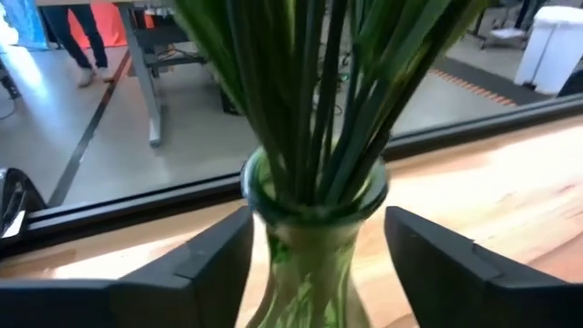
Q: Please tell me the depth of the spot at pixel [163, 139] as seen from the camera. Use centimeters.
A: It's 198.5 centimeters away.
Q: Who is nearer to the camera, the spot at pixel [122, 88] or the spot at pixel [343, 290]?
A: The spot at pixel [343, 290] is in front.
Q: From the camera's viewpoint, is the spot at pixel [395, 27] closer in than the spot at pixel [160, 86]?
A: Yes
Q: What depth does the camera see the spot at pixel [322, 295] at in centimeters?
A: It's about 10.0 centimeters away.
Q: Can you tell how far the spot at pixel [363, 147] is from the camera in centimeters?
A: Roughly 7.7 centimeters from the viewpoint.
